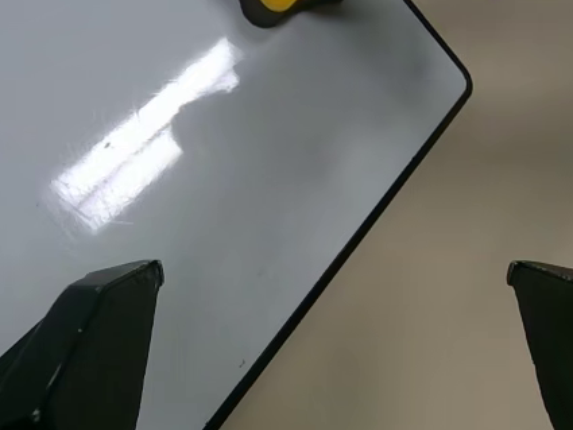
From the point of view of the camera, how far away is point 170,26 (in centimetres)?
21.7

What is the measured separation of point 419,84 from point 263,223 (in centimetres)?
12.3

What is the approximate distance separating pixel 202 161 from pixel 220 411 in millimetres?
93

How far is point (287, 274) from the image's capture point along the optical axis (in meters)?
0.209

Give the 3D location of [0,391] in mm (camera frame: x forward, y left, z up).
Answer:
(61, 33, -20)

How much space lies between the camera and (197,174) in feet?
0.668

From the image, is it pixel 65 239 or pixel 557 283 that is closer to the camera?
pixel 557 283

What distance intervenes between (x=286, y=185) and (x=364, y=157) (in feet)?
0.147

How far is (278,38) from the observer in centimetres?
24.0

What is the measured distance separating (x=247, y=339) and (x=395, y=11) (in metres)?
0.190

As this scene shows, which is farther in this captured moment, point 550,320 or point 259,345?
point 259,345

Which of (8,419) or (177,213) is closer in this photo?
(8,419)

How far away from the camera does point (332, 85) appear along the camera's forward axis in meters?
0.247

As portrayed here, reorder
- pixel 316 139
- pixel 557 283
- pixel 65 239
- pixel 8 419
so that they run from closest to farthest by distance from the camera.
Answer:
pixel 8 419 → pixel 557 283 → pixel 65 239 → pixel 316 139

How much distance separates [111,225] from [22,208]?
0.092ft

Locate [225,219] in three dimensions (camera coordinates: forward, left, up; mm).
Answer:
(204, 23, -2)

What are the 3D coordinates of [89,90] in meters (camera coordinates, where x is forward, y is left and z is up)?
(0.194, 0.071, 0.045)

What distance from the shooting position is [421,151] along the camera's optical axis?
0.261 metres

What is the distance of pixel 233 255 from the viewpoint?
0.201m

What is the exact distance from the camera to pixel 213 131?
21.2 centimetres

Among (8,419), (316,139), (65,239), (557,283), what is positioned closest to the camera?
(8,419)

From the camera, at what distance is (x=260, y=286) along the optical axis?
0.203 meters

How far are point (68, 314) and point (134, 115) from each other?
0.459 feet
